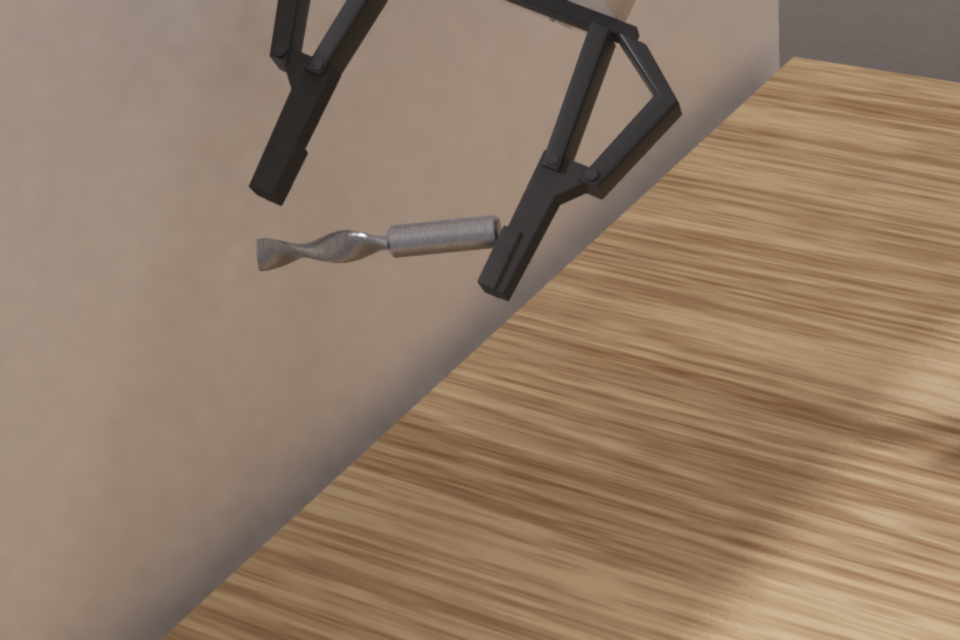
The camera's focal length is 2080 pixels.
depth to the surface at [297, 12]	29.9 in
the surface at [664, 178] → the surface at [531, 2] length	14.5 in
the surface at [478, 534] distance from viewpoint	33.4 in
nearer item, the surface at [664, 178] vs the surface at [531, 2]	the surface at [531, 2]
